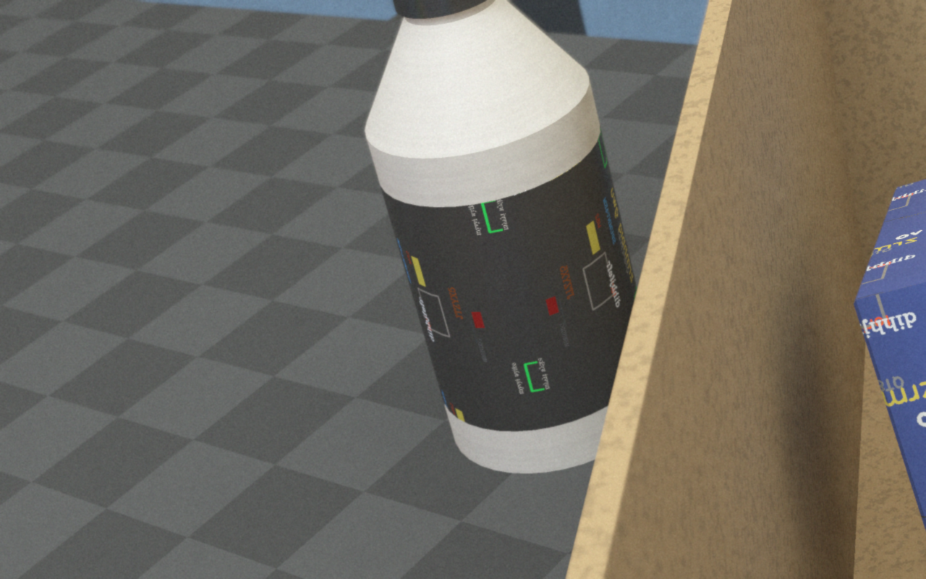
- How far back from the lens is the spot at <440, 23>? (in mm) Just the number.
= 501
- how far past the spot at <514, 318> is the spot at <231, 43>, depth-wise
(in mm) Just the number.
= 410
- what depth is the spot at <885, 31> at
(in mm) Just the number.
= 541
- How far away does the spot at <532, 395> sit from the point where this was shot? (in mm) Just the number.
= 535
- Is the spot at <8, 48> or the spot at <482, 257> the nearer one?
= spot at <482, 257>
- Find the real distance, not the image one, between the spot at <231, 43> and the spot at <440, 23>. (in mm) Just the number.
= 448
- What's the distance between the spot at <514, 318> and the spot at <885, 31>? (in mm) Just the number.
= 136
